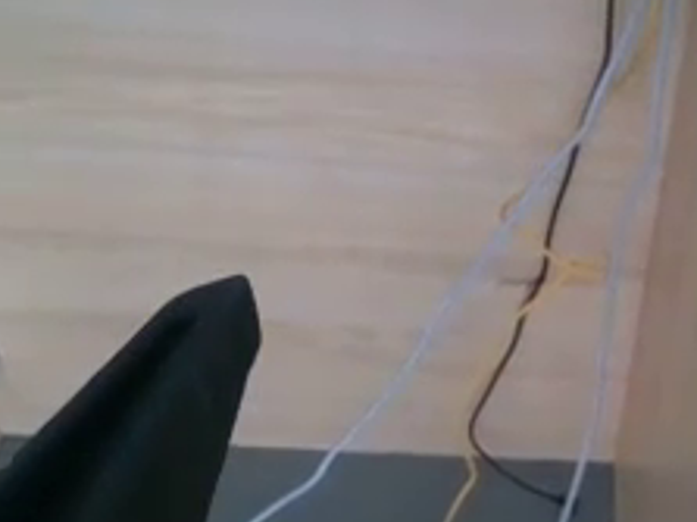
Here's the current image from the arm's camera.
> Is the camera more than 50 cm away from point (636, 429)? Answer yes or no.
Yes
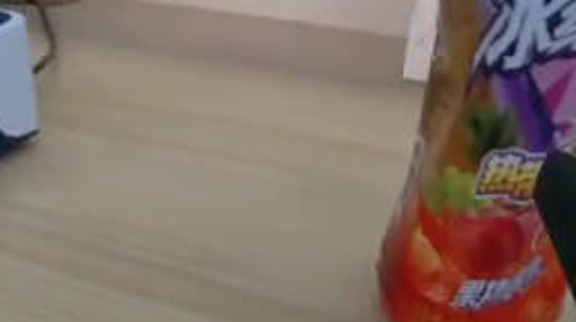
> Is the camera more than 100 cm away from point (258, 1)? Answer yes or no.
No
